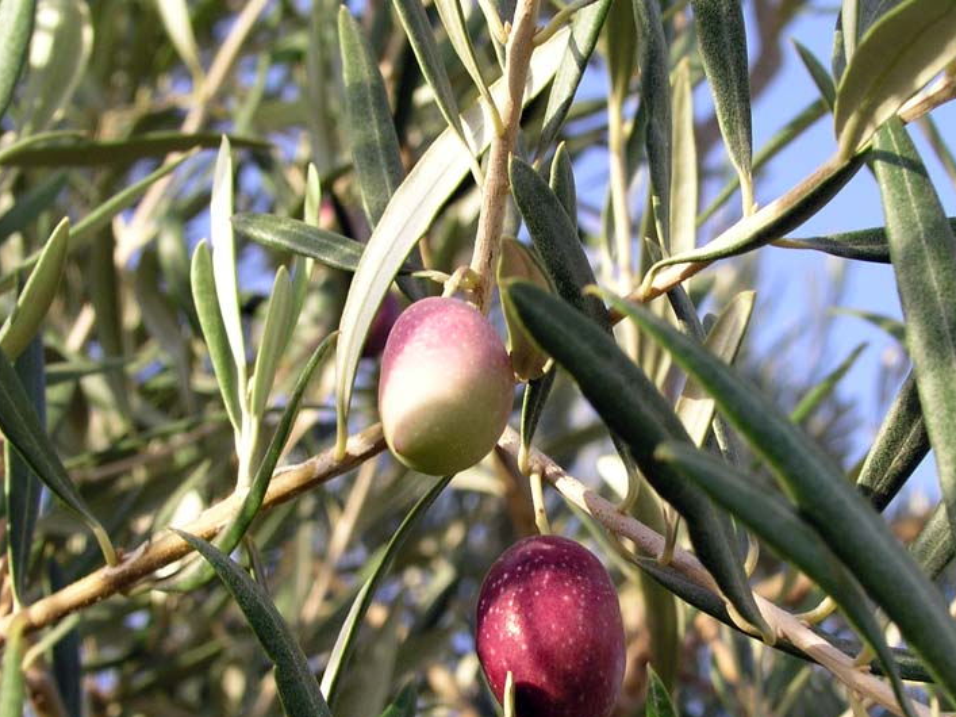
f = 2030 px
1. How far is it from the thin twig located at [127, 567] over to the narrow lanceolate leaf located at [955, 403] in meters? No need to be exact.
0.10
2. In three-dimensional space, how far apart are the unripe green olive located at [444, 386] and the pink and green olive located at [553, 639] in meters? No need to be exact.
0.03
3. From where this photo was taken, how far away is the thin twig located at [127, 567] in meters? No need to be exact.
0.24
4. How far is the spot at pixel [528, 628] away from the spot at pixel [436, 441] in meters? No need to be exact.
0.03
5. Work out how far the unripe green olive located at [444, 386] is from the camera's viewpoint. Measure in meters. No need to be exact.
0.20
